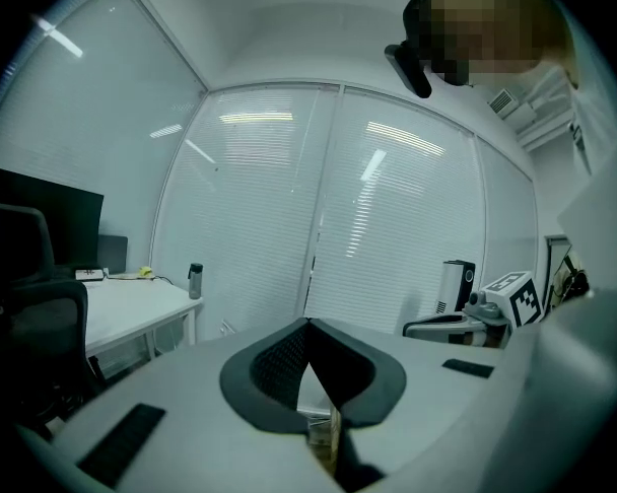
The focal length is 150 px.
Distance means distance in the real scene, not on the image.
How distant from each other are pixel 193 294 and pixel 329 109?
57.18 inches

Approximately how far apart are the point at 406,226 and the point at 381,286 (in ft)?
1.215

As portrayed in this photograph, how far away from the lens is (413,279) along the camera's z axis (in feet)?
2.523

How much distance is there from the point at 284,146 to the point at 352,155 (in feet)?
1.364

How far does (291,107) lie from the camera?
0.839 metres

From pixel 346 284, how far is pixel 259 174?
80.4 centimetres

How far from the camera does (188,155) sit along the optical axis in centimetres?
88.1

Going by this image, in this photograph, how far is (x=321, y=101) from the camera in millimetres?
828

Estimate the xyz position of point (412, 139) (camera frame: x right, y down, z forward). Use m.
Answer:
(0.698, -0.722, 0.779)

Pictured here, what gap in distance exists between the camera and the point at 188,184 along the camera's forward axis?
2.866 feet

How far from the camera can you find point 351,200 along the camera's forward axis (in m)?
0.801

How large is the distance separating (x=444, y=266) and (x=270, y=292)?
34.87 inches

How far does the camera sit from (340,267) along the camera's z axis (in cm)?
79.8

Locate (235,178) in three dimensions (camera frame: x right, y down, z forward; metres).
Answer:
(-0.449, -0.422, 0.848)

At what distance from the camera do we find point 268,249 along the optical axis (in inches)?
32.76

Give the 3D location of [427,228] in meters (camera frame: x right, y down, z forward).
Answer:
(0.708, -0.104, 0.768)

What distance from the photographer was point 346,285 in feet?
2.603

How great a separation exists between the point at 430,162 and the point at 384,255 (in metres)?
0.719
